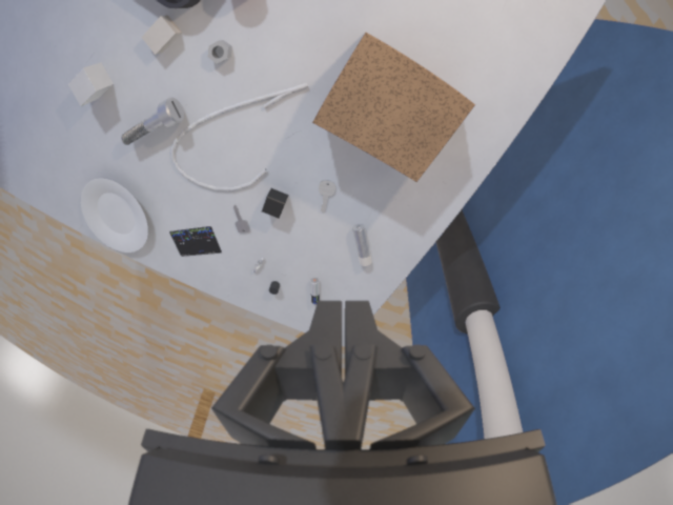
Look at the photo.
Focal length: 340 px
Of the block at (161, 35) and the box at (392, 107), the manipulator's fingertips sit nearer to the box.
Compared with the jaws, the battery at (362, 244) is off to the right.
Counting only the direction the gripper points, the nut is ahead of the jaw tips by 341mm.
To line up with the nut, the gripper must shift left.
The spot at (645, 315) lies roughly 400mm from the fingertips.
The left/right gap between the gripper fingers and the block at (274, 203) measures 89mm to the left.
